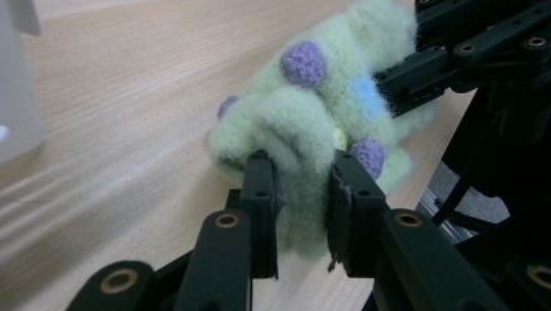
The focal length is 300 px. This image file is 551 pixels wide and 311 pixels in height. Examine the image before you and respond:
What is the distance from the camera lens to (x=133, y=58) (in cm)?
13.9

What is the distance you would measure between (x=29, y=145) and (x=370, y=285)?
0.153 meters

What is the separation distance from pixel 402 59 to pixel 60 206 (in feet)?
0.468

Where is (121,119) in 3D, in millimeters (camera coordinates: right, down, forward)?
(-65, -15, 124)

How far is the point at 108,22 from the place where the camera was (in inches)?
5.55

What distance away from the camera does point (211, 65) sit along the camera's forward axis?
0.523ft

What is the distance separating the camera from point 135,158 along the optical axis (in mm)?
120

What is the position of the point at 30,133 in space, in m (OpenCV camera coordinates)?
(-0.078, -0.007, 0.093)

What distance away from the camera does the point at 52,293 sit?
3.59 inches

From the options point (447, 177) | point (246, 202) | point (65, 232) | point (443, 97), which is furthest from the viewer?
point (447, 177)

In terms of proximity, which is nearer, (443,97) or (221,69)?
(221,69)

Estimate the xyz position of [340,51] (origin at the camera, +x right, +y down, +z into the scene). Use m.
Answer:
(0.020, -0.032, 0.092)

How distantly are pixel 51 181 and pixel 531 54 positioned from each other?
18.4 centimetres

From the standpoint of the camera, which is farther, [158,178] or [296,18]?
[296,18]

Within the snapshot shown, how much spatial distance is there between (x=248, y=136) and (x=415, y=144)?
168 mm

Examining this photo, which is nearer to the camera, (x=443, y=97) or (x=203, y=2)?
(x=203, y=2)

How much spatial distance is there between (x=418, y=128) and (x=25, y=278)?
167mm

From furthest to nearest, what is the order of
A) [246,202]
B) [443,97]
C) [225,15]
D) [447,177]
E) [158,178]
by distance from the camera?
[447,177] > [443,97] > [225,15] > [158,178] > [246,202]

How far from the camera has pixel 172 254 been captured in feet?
0.366

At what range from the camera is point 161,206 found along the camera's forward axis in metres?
0.117

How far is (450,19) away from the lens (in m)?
0.153

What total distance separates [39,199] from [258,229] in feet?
0.265

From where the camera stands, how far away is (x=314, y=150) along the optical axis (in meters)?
0.085
